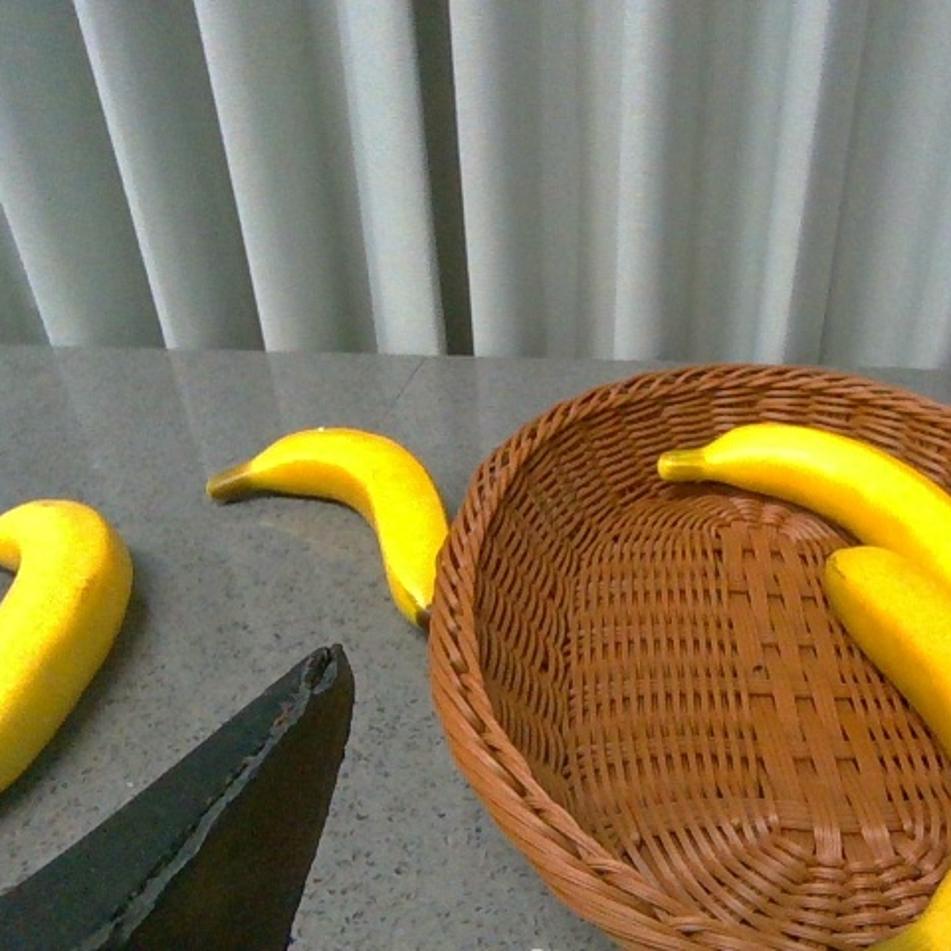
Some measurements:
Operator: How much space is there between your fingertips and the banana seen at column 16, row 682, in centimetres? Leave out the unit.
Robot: 27.1
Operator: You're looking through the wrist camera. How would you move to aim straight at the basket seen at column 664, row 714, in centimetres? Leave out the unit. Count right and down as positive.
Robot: (2.1, 14.5)
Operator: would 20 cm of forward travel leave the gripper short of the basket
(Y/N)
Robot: N
